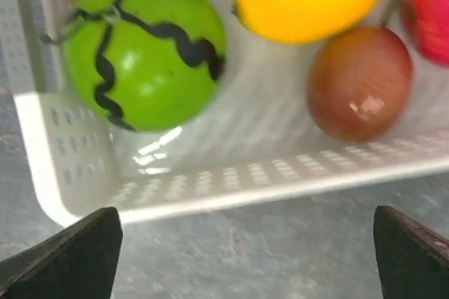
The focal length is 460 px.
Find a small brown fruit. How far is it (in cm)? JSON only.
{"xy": [360, 82], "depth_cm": 24.1}
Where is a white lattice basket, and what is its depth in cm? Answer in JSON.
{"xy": [339, 176], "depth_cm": 21.8}
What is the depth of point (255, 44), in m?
0.29
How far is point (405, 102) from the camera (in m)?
0.25
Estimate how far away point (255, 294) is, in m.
0.30
